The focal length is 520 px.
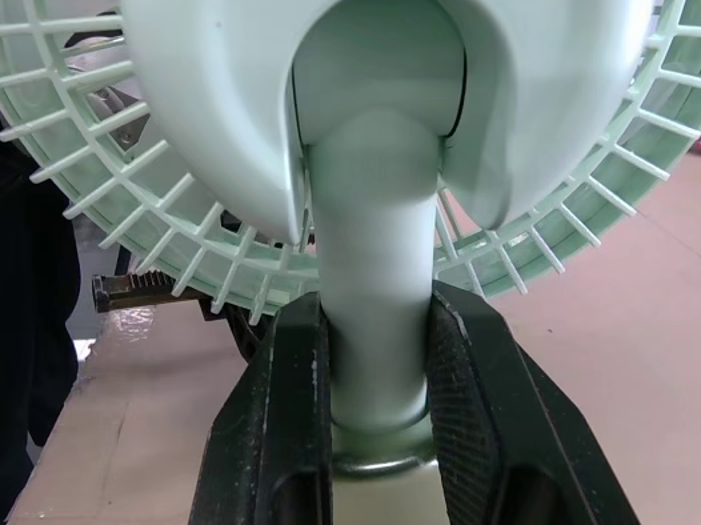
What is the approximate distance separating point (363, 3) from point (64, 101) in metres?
0.063

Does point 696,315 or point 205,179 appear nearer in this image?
point 205,179

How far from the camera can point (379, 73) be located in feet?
0.203

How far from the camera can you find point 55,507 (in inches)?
7.42

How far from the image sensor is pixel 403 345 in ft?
0.280

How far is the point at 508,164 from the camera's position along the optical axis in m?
0.060

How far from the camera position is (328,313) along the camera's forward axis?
3.26 inches

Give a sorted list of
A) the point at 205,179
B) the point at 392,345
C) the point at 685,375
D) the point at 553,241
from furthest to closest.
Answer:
the point at 685,375 > the point at 553,241 > the point at 392,345 > the point at 205,179

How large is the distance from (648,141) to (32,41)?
0.118 meters

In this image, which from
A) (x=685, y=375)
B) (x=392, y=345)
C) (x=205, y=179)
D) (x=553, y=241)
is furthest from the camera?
(x=685, y=375)

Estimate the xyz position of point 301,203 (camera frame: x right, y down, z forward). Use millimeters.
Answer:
(-6, -7, 66)

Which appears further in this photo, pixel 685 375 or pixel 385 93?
pixel 685 375

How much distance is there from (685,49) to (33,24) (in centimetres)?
11.8

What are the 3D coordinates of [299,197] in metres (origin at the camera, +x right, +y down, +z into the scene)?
(-0.006, -0.008, 0.065)

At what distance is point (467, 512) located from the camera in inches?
2.64

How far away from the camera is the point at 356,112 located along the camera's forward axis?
0.210 feet

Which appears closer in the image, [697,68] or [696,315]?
[697,68]

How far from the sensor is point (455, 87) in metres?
0.063

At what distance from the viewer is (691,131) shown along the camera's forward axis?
4.03 inches

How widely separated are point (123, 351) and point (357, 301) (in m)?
0.222

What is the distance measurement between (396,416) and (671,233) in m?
0.368

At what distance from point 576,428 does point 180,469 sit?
182mm

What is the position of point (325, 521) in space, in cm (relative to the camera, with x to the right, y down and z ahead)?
(-0.3, 2.9, 5.9)
